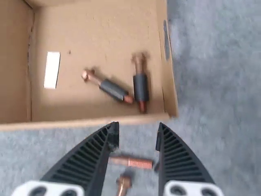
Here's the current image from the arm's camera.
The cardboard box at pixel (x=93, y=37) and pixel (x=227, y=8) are 0.183 m apart.
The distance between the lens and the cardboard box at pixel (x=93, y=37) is 0.255 m.
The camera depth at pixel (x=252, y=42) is 0.232 m.
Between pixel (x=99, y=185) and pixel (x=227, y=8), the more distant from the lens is pixel (x=227, y=8).
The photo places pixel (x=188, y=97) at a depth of 0.232 m.
